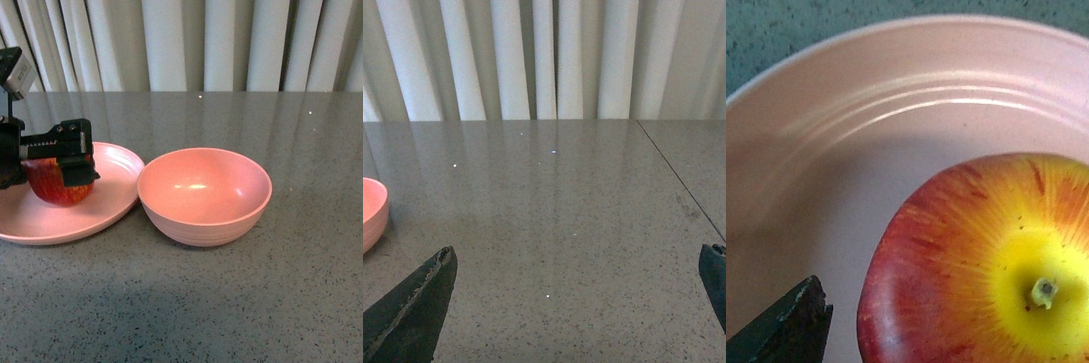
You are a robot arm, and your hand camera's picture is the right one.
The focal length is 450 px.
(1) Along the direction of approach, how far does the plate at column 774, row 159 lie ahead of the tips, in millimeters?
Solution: Roughly 45 millimeters.
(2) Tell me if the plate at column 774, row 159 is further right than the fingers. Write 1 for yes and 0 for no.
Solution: 0
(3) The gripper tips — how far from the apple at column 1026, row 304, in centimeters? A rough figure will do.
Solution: My estimate: 2 centimeters.
